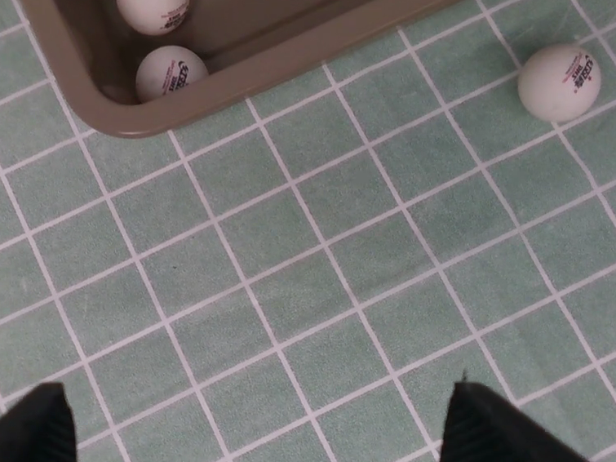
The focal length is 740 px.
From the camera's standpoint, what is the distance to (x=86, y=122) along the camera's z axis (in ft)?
1.057

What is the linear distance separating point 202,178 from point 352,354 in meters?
0.127

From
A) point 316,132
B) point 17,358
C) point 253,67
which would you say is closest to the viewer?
point 253,67

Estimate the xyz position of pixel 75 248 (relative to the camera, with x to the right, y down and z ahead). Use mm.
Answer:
(-129, 10, 398)

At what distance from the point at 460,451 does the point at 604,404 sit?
313mm

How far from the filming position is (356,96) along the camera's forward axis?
42.5 cm

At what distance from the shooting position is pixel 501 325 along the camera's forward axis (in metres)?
0.397

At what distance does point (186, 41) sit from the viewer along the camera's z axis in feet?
1.403

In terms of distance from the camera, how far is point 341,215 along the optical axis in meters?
0.408

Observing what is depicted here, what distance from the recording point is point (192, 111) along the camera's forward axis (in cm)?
32.3

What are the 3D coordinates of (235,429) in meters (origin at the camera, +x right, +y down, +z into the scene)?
(-0.038, 0.103, 0.378)

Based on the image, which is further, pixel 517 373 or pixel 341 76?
pixel 341 76

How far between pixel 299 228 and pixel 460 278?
3.55 inches

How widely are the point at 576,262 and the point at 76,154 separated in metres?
0.280

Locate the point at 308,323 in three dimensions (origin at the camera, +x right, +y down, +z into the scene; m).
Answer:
(0.000, 0.050, 0.393)

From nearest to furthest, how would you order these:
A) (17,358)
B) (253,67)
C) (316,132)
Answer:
(253,67)
(17,358)
(316,132)

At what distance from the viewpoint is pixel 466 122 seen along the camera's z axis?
1.390ft

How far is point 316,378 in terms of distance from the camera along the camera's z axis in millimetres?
386

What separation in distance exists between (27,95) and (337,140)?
182 mm

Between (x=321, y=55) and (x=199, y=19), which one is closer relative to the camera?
(x=321, y=55)

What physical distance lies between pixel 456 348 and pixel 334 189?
10.7 centimetres

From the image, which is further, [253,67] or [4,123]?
[4,123]

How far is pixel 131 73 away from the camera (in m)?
0.416
